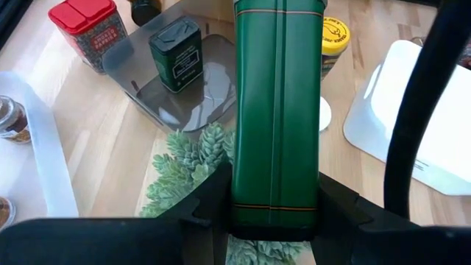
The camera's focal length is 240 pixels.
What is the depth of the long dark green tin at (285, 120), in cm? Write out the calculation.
Real size ≈ 2.7 cm
Opposite edges: (237, 119), (318, 121)
Size in pixels = sqrt((318 - 237)^2 + (121 - 119)^2) = 81 px
Distance = focal length * real size / size in pixels = 240 * 2.7 / 81 = 8.0 cm
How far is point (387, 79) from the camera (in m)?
0.291
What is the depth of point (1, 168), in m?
0.278
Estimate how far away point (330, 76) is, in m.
0.385
